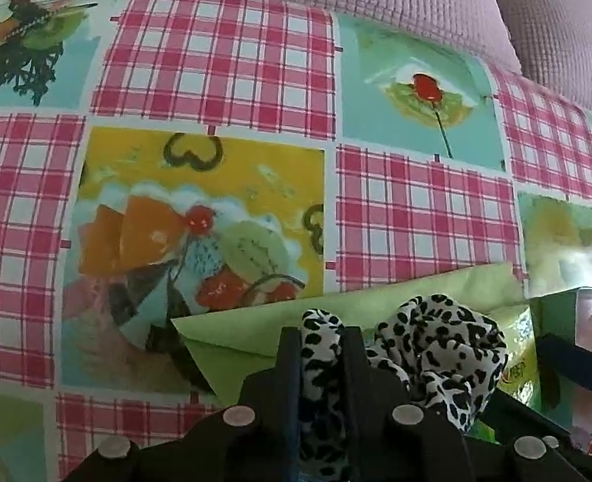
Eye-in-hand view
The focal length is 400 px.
The z-distance from the camera to the point at x=476, y=276 is 197 millimeters.
The camera is separated from the point at x=318, y=156 by 190 millimeters.
A straight line from the point at x=318, y=156 to the point at x=462, y=183 would be 88 millimeters long.
The camera sees the point at x=193, y=62 at a depth of 183 millimeters.
The z-distance from the camera to the point at x=462, y=183 is 213 millimeters.
The range from the camera to the point at x=438, y=160 is 211 millimeters.
